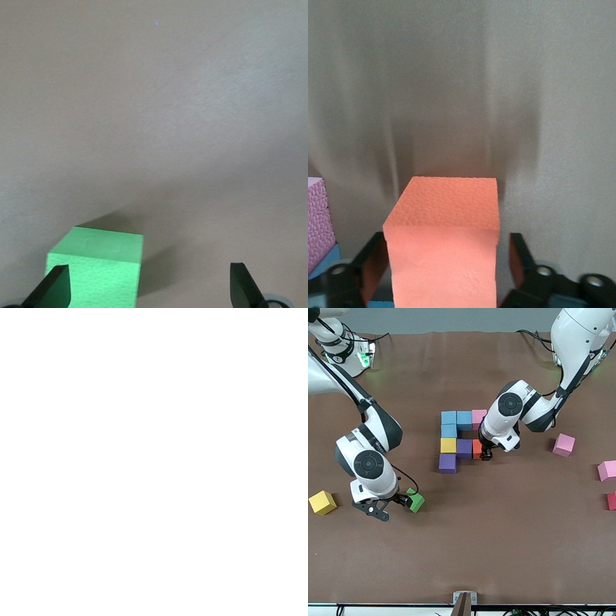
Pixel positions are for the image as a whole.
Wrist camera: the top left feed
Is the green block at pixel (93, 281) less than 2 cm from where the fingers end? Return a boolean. false
